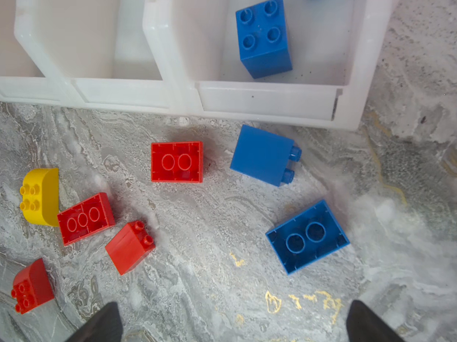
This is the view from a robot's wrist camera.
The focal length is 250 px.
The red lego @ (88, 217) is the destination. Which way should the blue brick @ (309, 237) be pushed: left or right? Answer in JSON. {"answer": "left"}
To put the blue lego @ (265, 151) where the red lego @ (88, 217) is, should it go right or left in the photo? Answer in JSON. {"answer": "left"}
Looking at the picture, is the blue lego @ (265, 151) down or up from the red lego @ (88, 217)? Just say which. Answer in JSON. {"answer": "up"}
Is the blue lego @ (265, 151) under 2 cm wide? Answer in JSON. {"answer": false}
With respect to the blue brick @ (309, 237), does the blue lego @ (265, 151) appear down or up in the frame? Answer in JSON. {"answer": "up"}
